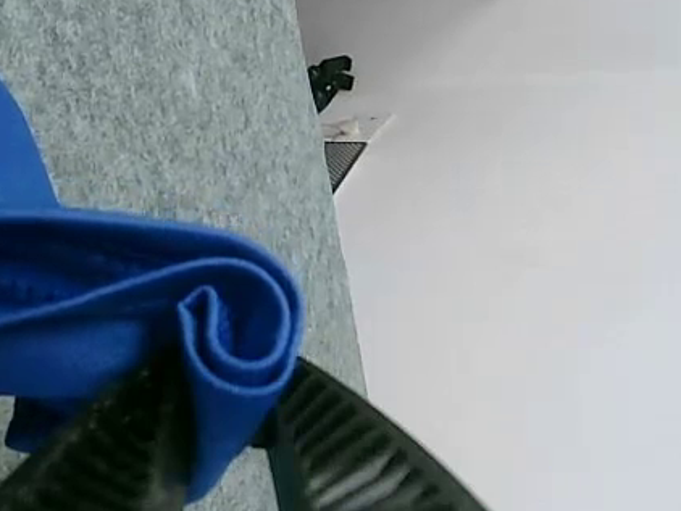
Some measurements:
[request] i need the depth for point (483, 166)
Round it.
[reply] 1.3m.
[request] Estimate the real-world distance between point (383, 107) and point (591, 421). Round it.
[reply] 1.1m.
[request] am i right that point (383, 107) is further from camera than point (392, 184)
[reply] Yes.
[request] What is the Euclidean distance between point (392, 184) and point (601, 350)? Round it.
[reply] 0.6m.
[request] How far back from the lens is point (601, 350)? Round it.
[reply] 0.8m.
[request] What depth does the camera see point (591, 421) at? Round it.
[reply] 0.7m.
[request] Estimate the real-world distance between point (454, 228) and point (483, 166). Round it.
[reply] 0.2m.
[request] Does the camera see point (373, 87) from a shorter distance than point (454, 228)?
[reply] No.
